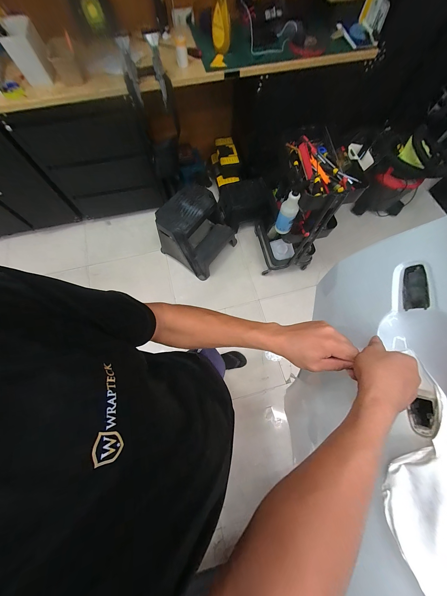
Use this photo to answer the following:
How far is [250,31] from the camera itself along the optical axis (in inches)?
44.22

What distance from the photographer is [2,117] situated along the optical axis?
3.513ft

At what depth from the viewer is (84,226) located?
69.20 inches

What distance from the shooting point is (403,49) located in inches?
46.65

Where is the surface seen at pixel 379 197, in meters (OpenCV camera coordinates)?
(1.222, -0.791, 1.640)

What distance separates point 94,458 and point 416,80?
7.483 ft

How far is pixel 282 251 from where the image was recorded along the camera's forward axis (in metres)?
1.492

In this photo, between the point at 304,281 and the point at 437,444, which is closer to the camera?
the point at 437,444

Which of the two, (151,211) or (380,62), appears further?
(151,211)

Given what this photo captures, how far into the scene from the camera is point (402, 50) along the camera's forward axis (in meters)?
1.188

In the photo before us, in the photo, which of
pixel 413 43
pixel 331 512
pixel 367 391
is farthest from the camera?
pixel 413 43

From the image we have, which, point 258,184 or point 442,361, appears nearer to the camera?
point 442,361

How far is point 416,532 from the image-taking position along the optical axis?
251 mm

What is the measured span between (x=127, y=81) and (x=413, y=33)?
1.556 m

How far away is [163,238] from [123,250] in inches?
16.70

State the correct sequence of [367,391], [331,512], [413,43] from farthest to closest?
[413,43] → [367,391] → [331,512]

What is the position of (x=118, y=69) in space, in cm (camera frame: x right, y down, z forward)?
(-47.5, -103.9, 94.8)

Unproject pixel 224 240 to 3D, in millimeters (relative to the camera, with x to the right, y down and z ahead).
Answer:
(5, -425, 1548)

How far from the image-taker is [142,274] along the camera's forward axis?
175.8cm

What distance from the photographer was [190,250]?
59.40 inches

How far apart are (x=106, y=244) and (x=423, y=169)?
2.391 meters

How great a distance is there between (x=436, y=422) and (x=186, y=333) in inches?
15.10

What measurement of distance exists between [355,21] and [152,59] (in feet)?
3.540
